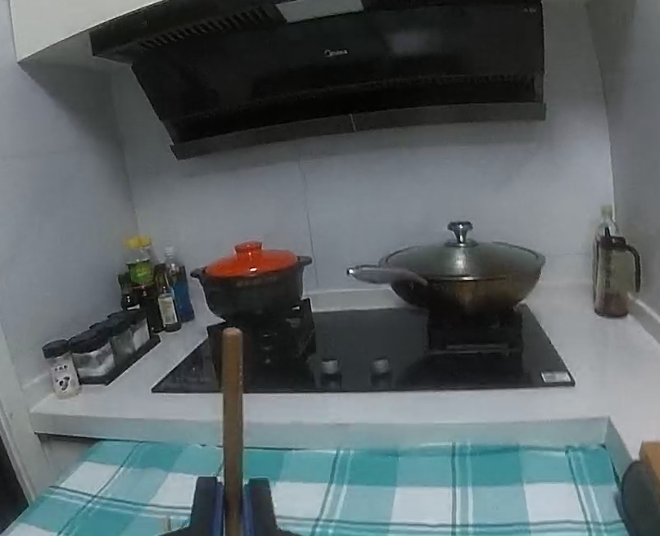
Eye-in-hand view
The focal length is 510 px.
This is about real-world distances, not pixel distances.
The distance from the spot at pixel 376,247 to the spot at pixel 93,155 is 73.6 cm.
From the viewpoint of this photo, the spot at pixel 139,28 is 83.3 cm away.
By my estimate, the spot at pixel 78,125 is 108.0 cm from the camera.
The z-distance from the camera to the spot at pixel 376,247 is 124.1 cm.
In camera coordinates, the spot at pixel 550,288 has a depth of 117.7 cm.
